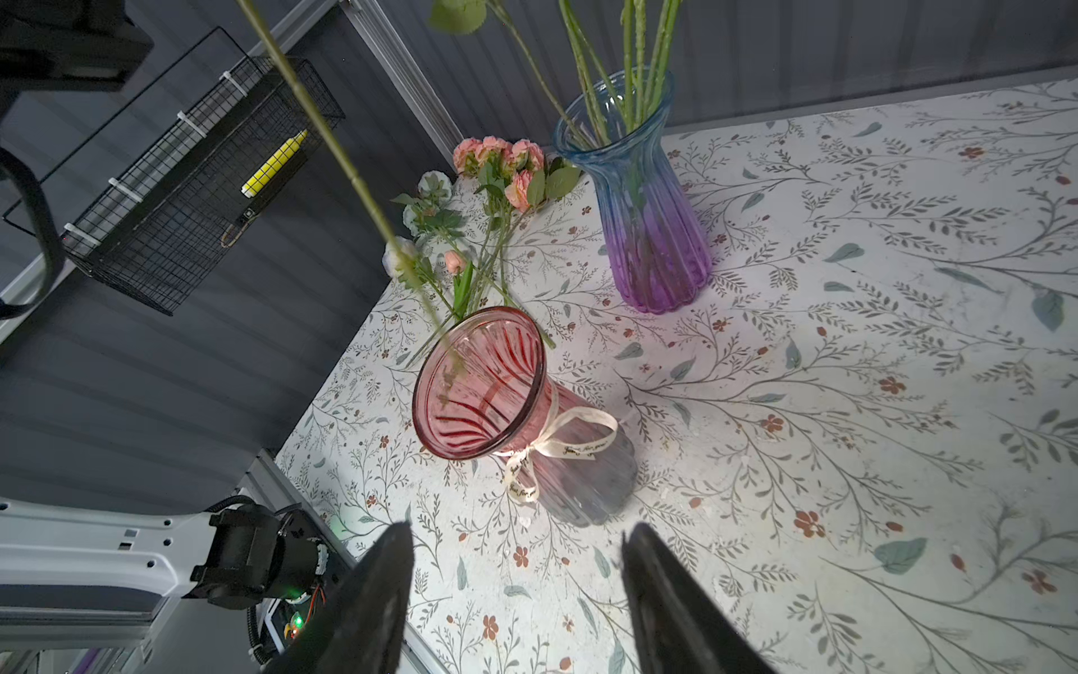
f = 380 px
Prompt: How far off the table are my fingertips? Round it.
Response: 29 cm.

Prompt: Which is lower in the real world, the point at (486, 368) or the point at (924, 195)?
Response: The point at (924, 195).

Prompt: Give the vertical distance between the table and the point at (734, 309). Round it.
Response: 0 cm.

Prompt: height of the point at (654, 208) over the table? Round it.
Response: 14 cm.

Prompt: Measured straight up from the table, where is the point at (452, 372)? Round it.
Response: 20 cm.

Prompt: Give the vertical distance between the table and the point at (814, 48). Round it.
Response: 5 cm.

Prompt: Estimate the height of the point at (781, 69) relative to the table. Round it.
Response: 3 cm.

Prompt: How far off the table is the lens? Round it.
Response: 38 cm.

